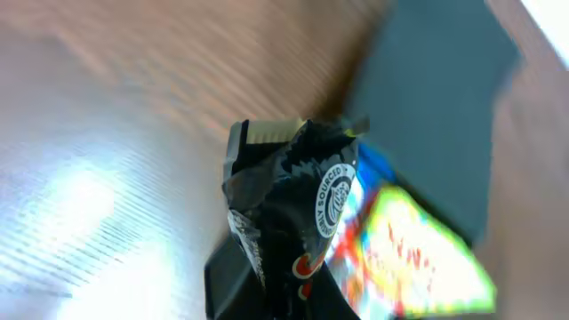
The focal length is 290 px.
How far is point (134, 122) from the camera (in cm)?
24.5
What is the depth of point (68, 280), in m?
0.253
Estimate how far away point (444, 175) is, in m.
0.273
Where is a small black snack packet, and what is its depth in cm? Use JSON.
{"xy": [291, 164], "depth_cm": 6.5}
